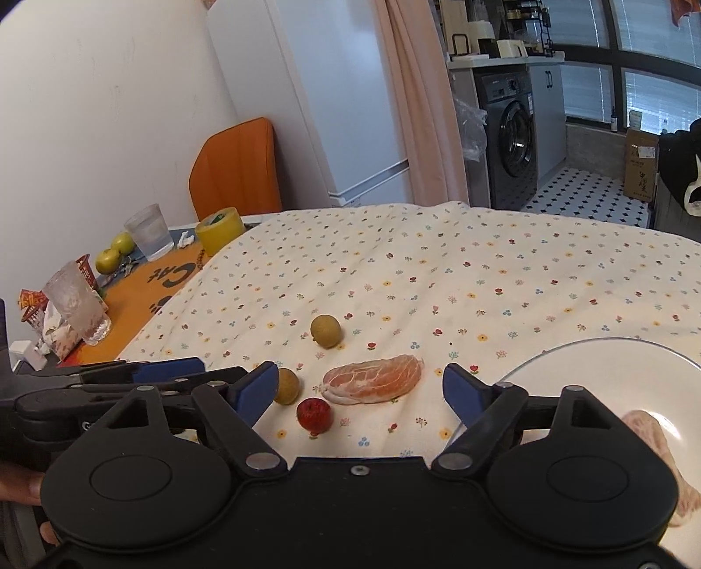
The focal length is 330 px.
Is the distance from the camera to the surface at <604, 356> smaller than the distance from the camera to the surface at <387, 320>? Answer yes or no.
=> Yes
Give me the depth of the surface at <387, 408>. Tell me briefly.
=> 0.212 meters.
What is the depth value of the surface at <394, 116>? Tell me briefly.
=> Looks like 0.989 meters.
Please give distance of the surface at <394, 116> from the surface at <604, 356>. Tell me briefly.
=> ~1.043 meters
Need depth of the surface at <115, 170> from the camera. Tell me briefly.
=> Estimated at 0.901 meters.
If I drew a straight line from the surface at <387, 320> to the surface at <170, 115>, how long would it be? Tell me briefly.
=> Around 1.236 meters.
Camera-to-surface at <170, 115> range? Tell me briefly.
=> Somewhere near 0.970 meters.
